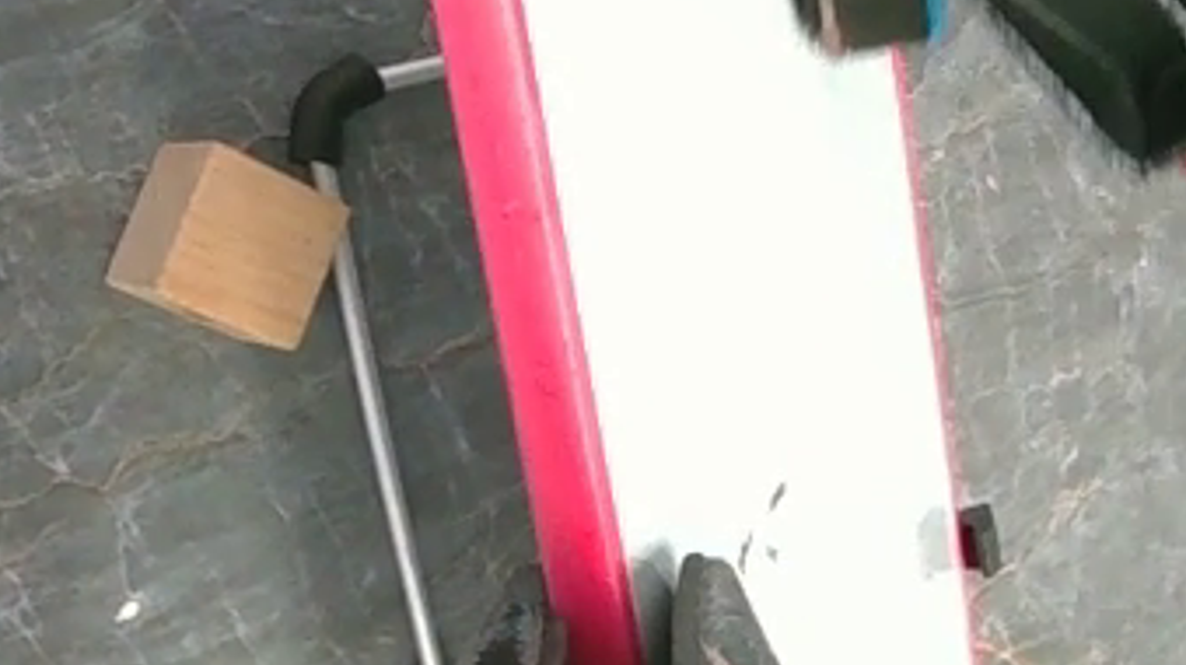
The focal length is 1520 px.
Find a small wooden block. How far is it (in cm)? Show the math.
Pixel: (232, 232)
Endpoints: (139, 203), (322, 281)
Apparent span = √((322 − 139)² + (281 − 203)²) = 199 px
True span ≈ 3.7 cm
Distance = focal length × true span ÷ apparent span = 1520 × 3.7 ÷ 199 = 28.3 cm
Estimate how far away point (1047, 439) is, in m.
0.471
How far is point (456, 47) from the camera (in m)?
0.118
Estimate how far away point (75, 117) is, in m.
0.285
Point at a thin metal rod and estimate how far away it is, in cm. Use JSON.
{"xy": [355, 348], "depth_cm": 32.1}
